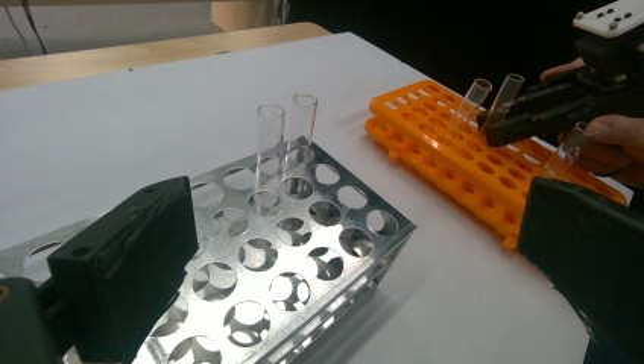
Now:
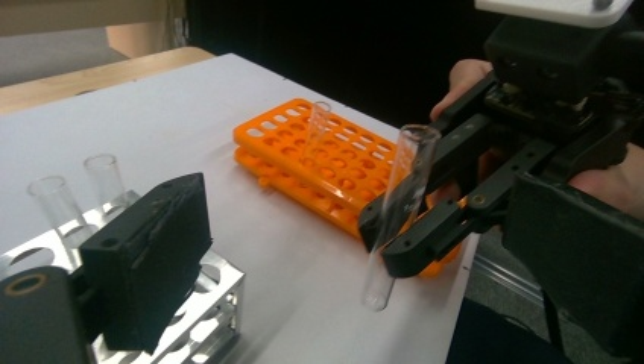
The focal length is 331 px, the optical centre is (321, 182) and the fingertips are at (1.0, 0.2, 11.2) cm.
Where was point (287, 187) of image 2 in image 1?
[417, 162]
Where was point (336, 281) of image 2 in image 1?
[464, 260]
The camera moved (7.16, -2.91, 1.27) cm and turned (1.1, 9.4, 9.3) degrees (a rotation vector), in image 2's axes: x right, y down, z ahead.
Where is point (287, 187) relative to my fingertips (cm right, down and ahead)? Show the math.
In image 1: (417, 162)
Lens distortion: small
With the camera's turn undone = (417, 162) rotated by (-1.1, -9.4, -9.3) degrees = (357, 158)
Disparity in x = 357 − 287 = 70 px
Pixels from centre = 357 − 321 = 36 px
Depth = (focal length × move right − pixels from centre × move ahead) / disparity = (331 × 7.16 − 36 × 1.27) / 70 = (2369.96 − 45.72) / 70 = 2324.24 / 70 = 33.2 cm
Right of the camera = (x − centre x) × depth / focal length = (287 − 321) × 33.2 / 331 = -3.4 cm
Down from the camera = (y − centre y) × depth / focal length = (187 − 182) × 33.2 / 331 = 0.5 cm
From the fingertips = (right, down, depth) − fingertips = (-3.4, 0.5, 33.2) − (1.0, 0.2, 11.2) = (-4.4, 0.3, 22.0) cm
Between the fingers? no
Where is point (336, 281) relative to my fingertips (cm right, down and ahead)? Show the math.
In image 1: (464, 260)
Lens distortion: small
With the camera's turn undone = (464, 260) rotated by (-1.1, -9.4, -9.3) degrees = (414, 243)
Disparity in x = 414 − 336 = 78 px
Pixels from centre = 414 − 321 = 93 px
Depth = (focal length × move right − pixels from centre × move ahead) / disparity = (331 × 7.16 − 93 × 1.27) / 78 = (2369.96 − 118.11) / 78 = 2251.85 / 78 = 28.9 cm
Right of the camera = (x − centre x) × depth / focal length = (336 − 321) × 28.9 / 331 = 1.3 cm
Down from the camera = (y − centre y) × depth / focal length = (281 − 182) × 28.9 / 331 = 8.6 cm
From the fingertips = (right, down, depth) − fingertips = (1.3, 8.6, 28.9) − (1.0, 0.2, 11.2) = (0.3, 8.4, 17.7) cm
Between the fingers? no
